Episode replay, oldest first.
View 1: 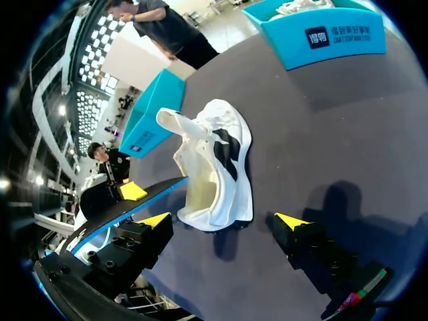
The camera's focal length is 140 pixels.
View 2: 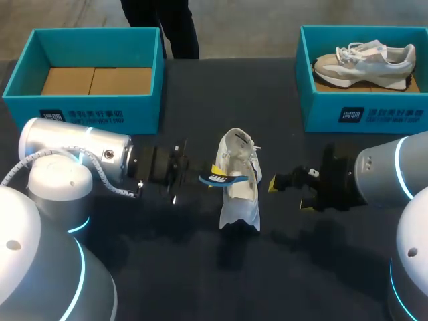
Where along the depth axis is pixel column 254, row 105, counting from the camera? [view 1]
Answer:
Its depth is about 30.1 cm.
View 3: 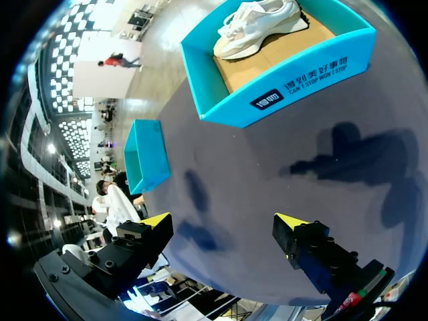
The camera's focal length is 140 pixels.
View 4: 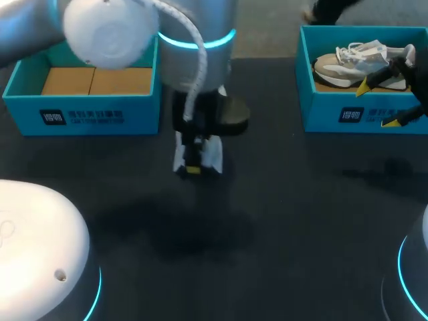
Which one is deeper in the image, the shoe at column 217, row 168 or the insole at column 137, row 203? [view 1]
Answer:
Probably the shoe.
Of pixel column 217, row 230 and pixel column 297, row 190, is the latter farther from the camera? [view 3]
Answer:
No.
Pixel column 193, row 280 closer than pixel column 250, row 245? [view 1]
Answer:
No.
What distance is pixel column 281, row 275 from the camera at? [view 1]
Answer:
Depth: 17.0 cm.
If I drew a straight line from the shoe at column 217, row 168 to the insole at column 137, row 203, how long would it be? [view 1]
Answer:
Best guess: 12.1 cm.
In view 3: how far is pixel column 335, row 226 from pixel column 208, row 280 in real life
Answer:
roughly 65.9 cm
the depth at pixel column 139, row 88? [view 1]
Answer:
Estimated at 472.1 cm.
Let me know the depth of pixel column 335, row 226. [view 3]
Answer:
Approximately 21.5 cm.
